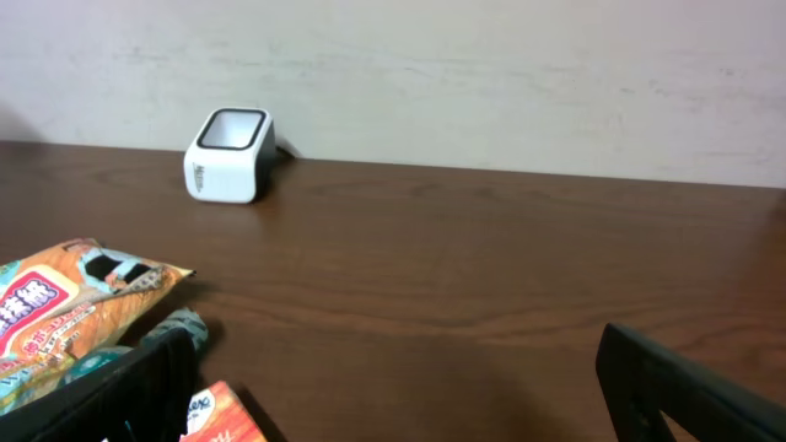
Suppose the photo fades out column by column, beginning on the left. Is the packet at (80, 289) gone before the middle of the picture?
yes

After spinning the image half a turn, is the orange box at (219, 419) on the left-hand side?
no

